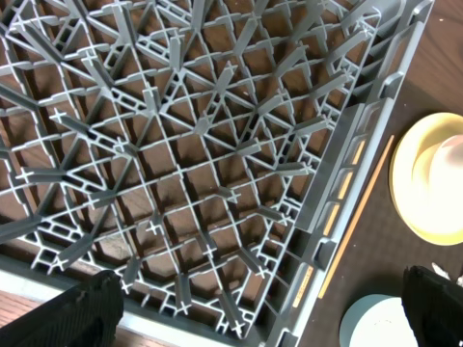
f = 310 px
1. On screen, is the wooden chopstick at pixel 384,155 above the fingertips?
yes
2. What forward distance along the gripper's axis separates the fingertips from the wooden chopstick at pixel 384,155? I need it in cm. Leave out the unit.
32.5
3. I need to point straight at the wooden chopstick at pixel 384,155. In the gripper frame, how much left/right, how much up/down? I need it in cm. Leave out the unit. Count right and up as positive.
17.2, -9.4
